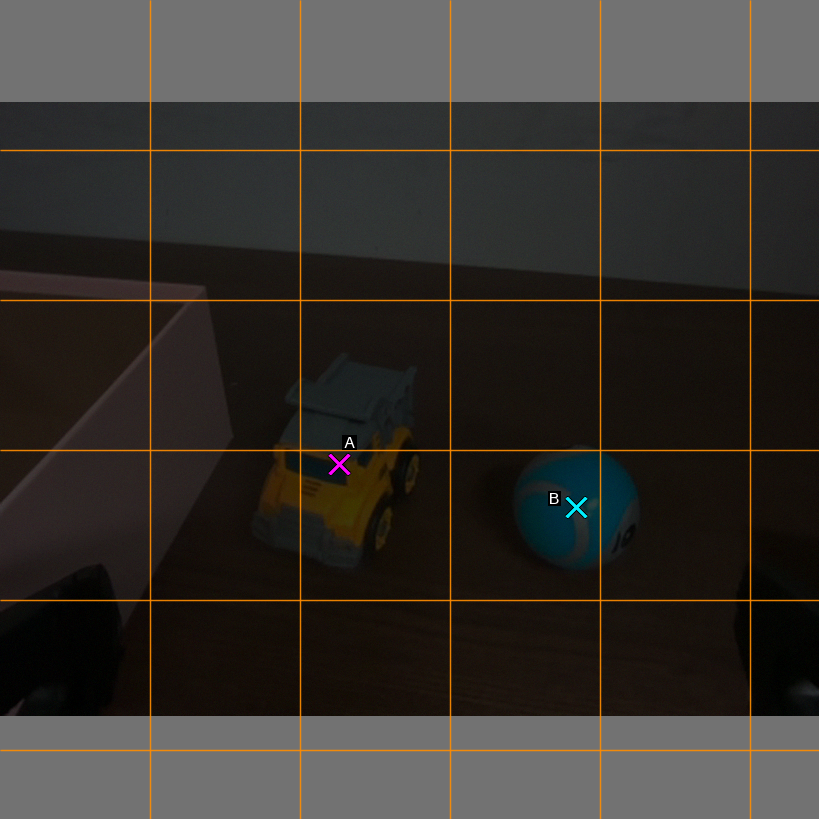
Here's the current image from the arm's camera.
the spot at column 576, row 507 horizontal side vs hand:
right
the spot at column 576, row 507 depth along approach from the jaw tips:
152 mm
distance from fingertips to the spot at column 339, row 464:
185 mm
